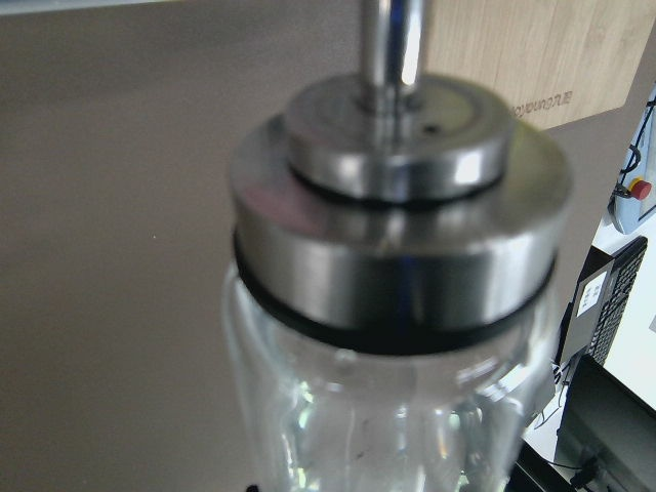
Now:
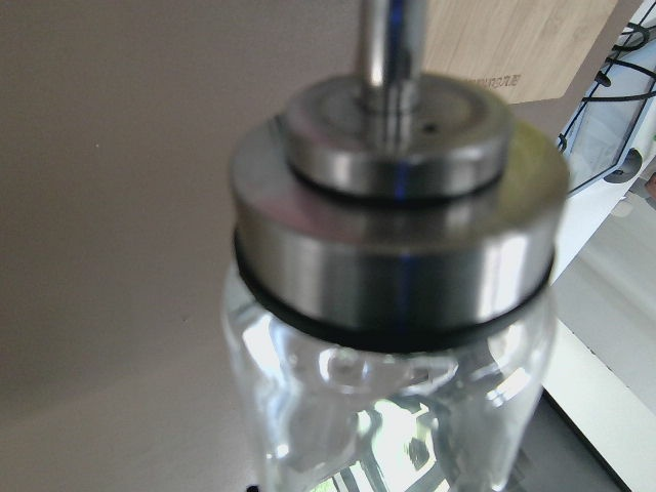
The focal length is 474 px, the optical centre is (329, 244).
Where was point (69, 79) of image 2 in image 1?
[122, 178]
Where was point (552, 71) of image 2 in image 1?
[607, 80]
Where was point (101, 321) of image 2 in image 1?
[182, 411]
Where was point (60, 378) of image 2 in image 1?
[150, 476]
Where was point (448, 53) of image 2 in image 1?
[489, 84]
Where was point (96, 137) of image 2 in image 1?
[154, 229]
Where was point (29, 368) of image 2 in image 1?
[118, 469]
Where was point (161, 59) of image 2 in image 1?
[204, 145]
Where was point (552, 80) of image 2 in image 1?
[609, 89]
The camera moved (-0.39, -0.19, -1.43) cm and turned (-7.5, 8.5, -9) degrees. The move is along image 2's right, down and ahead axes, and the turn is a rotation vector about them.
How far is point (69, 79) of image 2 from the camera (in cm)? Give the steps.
Same point in image 1: (122, 178)
Lens distortion: small
Corrected for the turn = (122, 178) rotated by (7.5, -8.5, 9) degrees = (43, 63)
Shift in x = 43 - 69 = -26 px
Pixels from centre = 43 - 329 = -286 px
Depth = (focal length * move right - pixels from centre * move ahead) / shift = (474 * (-0.39) - (-286) * (-1.43)) / (-26) = (-184.86 - 408.98) / (-26) = -593.84 / (-26) = 22.8 cm
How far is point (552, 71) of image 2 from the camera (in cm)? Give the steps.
Same point in image 1: (607, 80)
Lens distortion: small
Corrected for the turn = (607, 80) rotated by (7.5, -8.5, 9) degrees = (556, 63)
Shift in y = 63 - 71 = -8 px, too small to triangulate
Depth ≈ 41.7 cm
